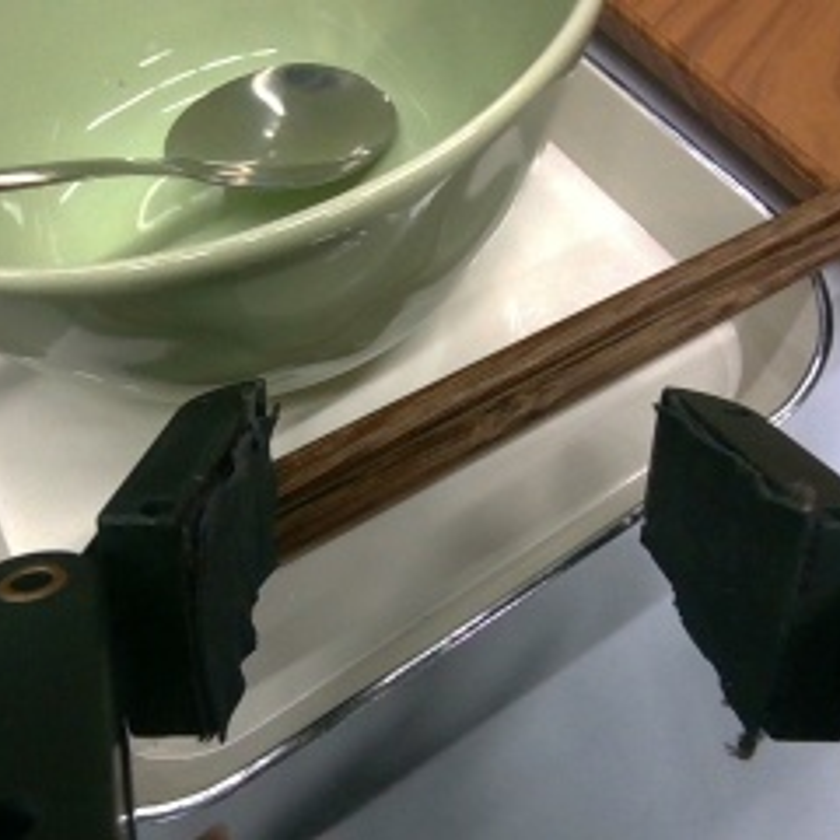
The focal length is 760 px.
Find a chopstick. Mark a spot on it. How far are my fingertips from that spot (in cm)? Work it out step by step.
Where the fingertips would meet: pixel (461, 464), depth ≈ 11.2 cm
Chopstick: pixel (383, 456), depth ≈ 10.9 cm
Forward = object depth - fingertip depth = 10.9 - 11.2 = -0.3 cm
Right of the fingertips ≈ -1.1 cm
Down from the fingertips ≈ -0.1 cm
Straight-line distance = sqrt(forward^2 + right^2 + down^2) = sqrt((-0.3)^2 + (-1.1)^2 + (-0.1)^2) = 1.1 cm
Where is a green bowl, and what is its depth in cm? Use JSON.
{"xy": [173, 288], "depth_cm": 7.7}
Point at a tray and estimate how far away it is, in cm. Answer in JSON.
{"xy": [8, 446], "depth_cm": 14.0}
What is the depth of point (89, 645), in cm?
5.6
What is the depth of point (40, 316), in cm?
8.1
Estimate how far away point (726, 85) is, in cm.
15.6
